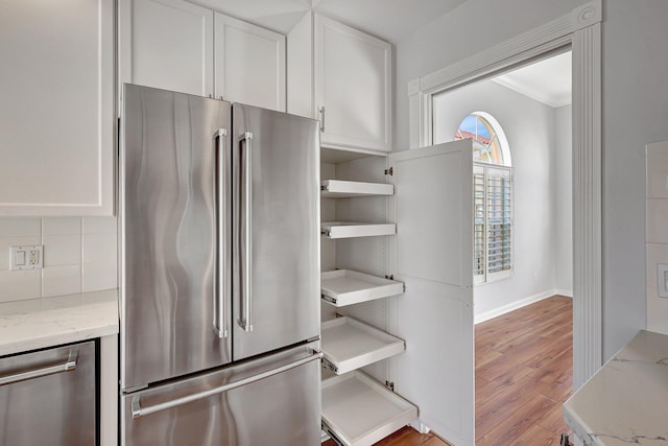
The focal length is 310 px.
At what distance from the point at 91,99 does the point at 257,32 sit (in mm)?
944

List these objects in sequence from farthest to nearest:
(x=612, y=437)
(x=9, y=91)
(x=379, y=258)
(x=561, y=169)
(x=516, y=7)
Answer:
1. (x=561, y=169)
2. (x=379, y=258)
3. (x=516, y=7)
4. (x=9, y=91)
5. (x=612, y=437)

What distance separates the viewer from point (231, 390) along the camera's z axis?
4.23 feet

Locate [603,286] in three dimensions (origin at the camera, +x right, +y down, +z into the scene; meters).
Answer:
(1.07, 0.25, 1.23)

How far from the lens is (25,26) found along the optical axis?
1.23 m

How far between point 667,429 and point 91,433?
5.49 feet

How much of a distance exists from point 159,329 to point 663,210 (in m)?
1.86

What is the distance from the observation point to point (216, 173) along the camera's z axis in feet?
4.07

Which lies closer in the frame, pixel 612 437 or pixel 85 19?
pixel 612 437

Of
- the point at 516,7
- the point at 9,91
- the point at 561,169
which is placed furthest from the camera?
the point at 561,169

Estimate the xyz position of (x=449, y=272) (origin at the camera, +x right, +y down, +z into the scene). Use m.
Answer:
(0.62, 0.26, 1.68)

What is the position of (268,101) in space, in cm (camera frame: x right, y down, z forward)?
(-38, -71, 182)

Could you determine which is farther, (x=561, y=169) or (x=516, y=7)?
(x=561, y=169)

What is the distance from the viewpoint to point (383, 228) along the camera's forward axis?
1.96 m

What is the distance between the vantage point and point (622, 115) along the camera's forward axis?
118cm

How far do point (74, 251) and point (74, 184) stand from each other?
477 mm

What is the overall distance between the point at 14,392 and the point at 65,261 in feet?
2.44

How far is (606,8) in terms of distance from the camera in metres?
1.21

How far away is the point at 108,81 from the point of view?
137 centimetres

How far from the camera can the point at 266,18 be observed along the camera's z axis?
176 cm

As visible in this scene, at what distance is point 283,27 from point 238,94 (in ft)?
1.75

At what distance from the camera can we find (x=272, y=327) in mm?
1387
